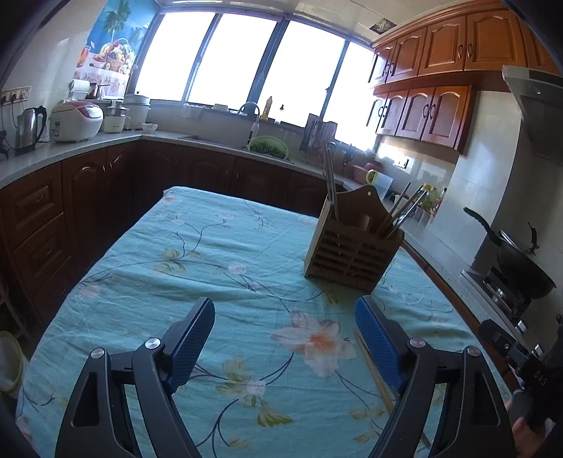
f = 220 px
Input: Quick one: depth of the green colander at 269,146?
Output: 160.1 cm
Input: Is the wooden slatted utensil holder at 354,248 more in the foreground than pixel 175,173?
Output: Yes
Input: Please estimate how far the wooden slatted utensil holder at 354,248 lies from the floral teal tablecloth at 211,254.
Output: 26.0 cm
